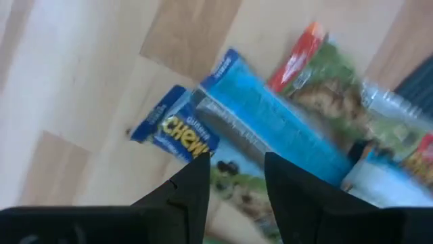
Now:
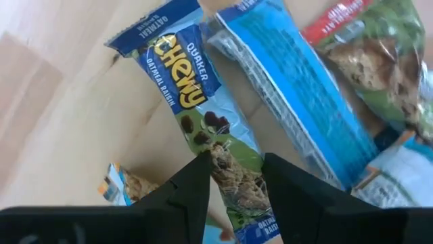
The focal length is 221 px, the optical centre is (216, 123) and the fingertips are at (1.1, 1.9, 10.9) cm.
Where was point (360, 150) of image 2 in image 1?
[336, 169]
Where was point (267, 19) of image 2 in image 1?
[237, 81]
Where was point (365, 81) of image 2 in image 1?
[324, 113]
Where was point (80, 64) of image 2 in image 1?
[102, 142]
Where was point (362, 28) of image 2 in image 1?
[310, 76]
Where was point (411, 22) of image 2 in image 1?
[345, 65]
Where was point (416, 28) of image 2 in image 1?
[349, 70]
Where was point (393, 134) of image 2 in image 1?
[360, 148]
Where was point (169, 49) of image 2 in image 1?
[174, 126]
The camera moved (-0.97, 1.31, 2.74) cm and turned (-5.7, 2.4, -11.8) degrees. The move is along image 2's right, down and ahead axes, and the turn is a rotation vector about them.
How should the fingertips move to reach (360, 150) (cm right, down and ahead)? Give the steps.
Same point in image 1: (336, 169)
Lens distortion: small
Corrected for the turn = (336, 169) rotated by (5.7, -2.4, 11.8) degrees = (313, 167)
Parallax in x = 313 - 360 = -47 px
Pixels from centre = 313 - 216 = 97 px
Depth = (focal length × move right - pixels from centre × move ahead) / parallax = (221 × (-0.97) - 97 × 2.74) / (-47) = (-214.37 - 265.78) / (-47) = -480.15 / (-47) = 10.2 cm
Right of the camera = (x - centre x) × depth / focal length = (360 - 216) × 10.2 / 221 = 6.6 cm
Down from the camera = (y - centre y) × depth / focal length = (150 - 123) × 10.2 / 221 = 1.2 cm
Offset = (right, down, depth) - fingertips = (6.6, 1.2, 10.2) - (1.1, 1.9, 10.9) = (5.5, -0.7, -0.7) cm
Would closing now pinch that exact spot? no
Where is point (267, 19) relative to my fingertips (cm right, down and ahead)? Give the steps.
Same point in image 1: (237, 81)
Lens distortion: small
Corrected for the turn = (237, 81) rotated by (5.7, -2.4, 11.8) degrees = (239, 62)
Parallax in y = 62 - 19 = 43 px
Pixels from centre = 62 - 123 = -61 px
Depth = (focal length × move down - pixels from centre × move ahead) / parallax = (221 × 1.31 - (-61) × 2.74) / 43 = (289.51 - (-167.14)) / 43 = 456.65 / 43 = 10.6 cm
Right of the camera = (x - centre x) × depth / focal length = (267 - 216) × 10.6 / 221 = 2.4 cm
Down from the camera = (y - centre y) × depth / focal length = (19 - 123) × 10.6 / 221 = -5.0 cm
Offset = (right, down, depth) - fingertips = (2.4, -5.0, 10.6) - (1.1, 1.9, 10.9) = (1.3, -6.9, -0.3) cm
Would closing now pinch that exact spot? no
